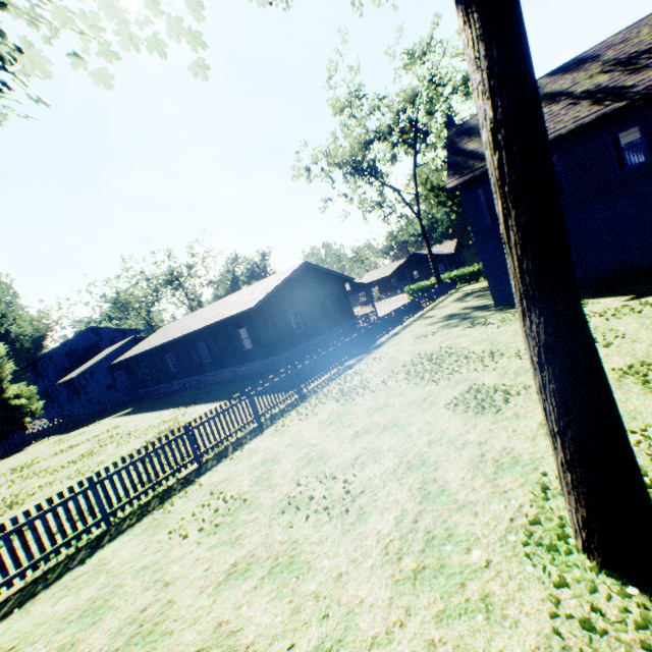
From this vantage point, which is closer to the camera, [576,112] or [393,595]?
[393,595]

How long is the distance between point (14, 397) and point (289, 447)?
34372mm

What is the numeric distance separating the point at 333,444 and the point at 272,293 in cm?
1500

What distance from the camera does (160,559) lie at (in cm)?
573

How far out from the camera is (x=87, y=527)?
24.3ft

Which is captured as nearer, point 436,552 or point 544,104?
point 436,552

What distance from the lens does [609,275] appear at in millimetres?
14992

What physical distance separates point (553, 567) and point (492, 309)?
54.0ft

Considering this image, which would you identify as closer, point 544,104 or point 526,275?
point 526,275

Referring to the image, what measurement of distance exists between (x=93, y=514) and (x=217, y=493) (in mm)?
2963

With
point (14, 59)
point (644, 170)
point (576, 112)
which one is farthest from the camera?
point (576, 112)

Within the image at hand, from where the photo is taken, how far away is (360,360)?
16.5 metres

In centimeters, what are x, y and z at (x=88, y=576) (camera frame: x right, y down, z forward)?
(-437, 459, 599)

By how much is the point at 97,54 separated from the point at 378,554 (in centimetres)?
1074

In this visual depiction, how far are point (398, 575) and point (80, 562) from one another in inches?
260

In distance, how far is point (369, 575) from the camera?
157 inches

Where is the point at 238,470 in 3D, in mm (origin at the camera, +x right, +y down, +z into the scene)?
(-2227, 3686, 8336)

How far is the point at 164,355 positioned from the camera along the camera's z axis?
28.5 meters

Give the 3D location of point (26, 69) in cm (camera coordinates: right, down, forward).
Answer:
(-593, -508, 646)

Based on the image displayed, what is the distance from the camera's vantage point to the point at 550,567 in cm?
335

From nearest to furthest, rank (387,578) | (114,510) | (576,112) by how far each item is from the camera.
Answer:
(387,578), (114,510), (576,112)

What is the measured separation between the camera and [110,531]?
24.2 feet

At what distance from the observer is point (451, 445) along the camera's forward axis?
6148 millimetres
